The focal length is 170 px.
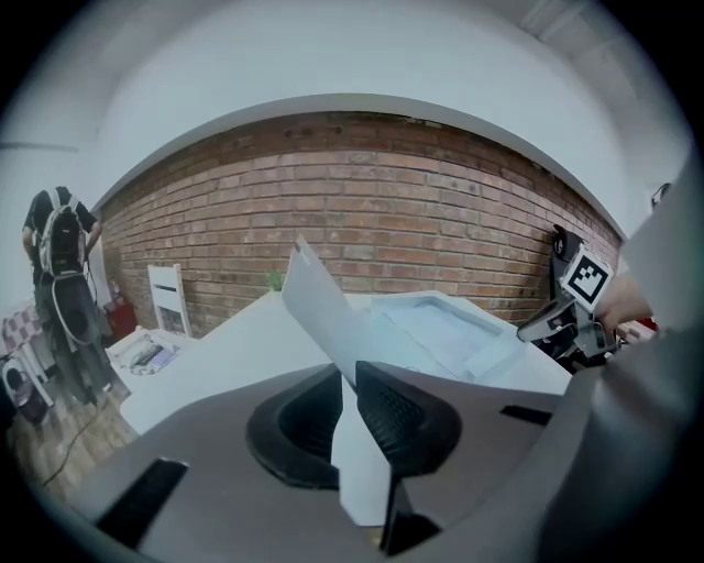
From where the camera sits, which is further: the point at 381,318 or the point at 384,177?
the point at 384,177

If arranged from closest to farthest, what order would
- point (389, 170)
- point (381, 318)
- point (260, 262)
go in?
point (381, 318) → point (389, 170) → point (260, 262)

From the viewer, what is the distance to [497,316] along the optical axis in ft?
2.11

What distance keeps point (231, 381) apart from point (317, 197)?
1.927ft

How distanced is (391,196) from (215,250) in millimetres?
772

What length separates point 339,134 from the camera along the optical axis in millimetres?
494

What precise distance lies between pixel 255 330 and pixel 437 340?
424mm

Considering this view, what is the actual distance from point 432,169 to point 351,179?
0.31 metres

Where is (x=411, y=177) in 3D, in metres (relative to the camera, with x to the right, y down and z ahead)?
(0.230, -0.380, 0.526)

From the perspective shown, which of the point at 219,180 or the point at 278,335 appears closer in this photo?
the point at 278,335

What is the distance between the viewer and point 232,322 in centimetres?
38.2

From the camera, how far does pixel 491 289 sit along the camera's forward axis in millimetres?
613

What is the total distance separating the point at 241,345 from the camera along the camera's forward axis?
11.96 inches

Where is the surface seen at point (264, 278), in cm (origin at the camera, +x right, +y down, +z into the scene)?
(-34.7, -1.1, 64.1)

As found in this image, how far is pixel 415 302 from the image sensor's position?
1.561ft

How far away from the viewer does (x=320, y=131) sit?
1.613 ft

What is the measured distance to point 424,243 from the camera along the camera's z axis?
1.910ft

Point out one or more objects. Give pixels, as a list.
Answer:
- cover (317, 299)
